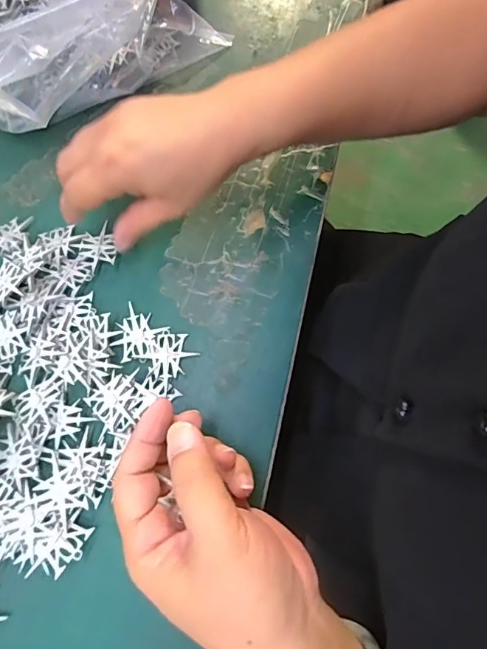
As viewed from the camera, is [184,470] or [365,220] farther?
[365,220]

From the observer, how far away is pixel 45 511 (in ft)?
0.907

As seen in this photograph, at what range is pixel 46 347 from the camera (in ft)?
0.974

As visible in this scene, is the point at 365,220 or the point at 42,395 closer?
the point at 42,395

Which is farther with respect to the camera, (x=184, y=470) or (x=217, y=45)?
(x=217, y=45)

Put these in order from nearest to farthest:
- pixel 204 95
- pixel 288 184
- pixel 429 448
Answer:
1. pixel 429 448
2. pixel 204 95
3. pixel 288 184

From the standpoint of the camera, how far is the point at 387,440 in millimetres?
224

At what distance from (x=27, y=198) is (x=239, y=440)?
23.9cm

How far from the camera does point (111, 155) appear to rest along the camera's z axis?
23.3 cm

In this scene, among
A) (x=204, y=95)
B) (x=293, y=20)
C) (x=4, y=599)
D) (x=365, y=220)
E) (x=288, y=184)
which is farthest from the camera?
(x=365, y=220)

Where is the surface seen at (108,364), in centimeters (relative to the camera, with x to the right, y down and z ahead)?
(-8.7, 2.1, 29.3)

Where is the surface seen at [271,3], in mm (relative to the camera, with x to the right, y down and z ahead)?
(25, -300, 372)

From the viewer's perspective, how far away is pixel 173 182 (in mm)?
246

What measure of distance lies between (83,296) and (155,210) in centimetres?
8.8

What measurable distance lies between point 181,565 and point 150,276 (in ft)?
0.584

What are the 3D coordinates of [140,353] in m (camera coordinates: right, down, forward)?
(-0.069, 0.014, 0.304)

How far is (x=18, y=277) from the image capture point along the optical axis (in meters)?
0.306

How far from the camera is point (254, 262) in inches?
12.60

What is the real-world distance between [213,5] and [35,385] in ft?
1.166

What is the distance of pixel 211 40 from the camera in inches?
14.28

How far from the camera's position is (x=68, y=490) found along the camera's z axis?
27.8 cm

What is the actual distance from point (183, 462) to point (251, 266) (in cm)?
15.0

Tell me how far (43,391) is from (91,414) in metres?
0.036
